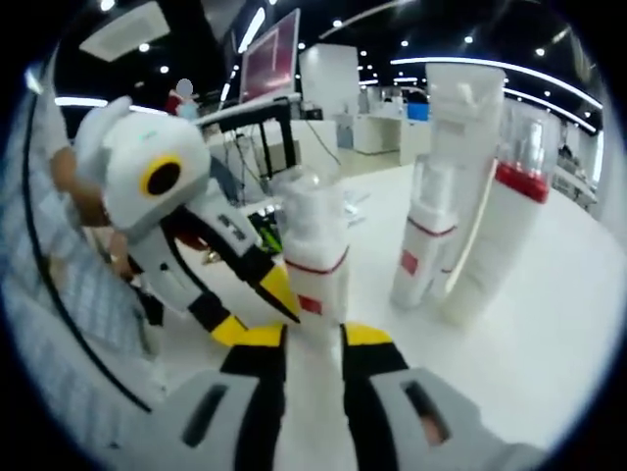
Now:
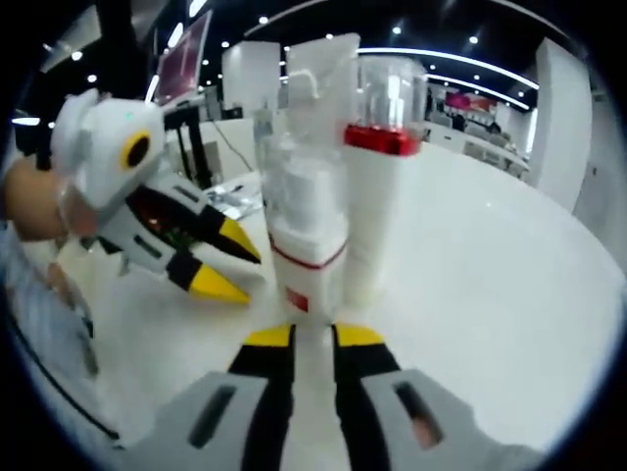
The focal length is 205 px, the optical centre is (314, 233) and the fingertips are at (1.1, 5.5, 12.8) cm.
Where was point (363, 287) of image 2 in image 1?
[469, 311]
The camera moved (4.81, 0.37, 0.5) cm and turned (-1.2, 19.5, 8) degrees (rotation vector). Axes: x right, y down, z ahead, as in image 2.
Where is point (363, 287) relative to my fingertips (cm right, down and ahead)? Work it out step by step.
Same point in image 1: (469, 311)
Lens distortion: too large to triangulate
Estimated depth ~ 14.0 cm
Right of the camera ~ 3.5 cm
Down from the camera ~ 3.9 cm
Offset = (right, down, depth) - fingertips = (3.5, 3.9, 14.0) - (1.1, 5.5, 12.8) = (2.4, -1.6, 1.2) cm
Between the fingers? maybe
